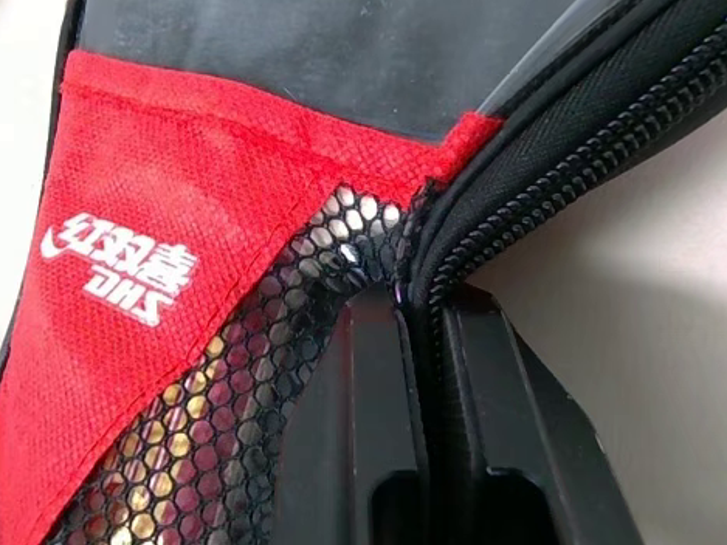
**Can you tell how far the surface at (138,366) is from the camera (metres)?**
Approx. 0.103 m.

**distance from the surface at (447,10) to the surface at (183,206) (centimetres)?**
Approx. 5.8 cm.

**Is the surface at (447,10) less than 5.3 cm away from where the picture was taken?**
No.

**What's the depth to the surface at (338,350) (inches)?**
Approx. 3.0 in.

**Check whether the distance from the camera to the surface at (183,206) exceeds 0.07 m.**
Yes.

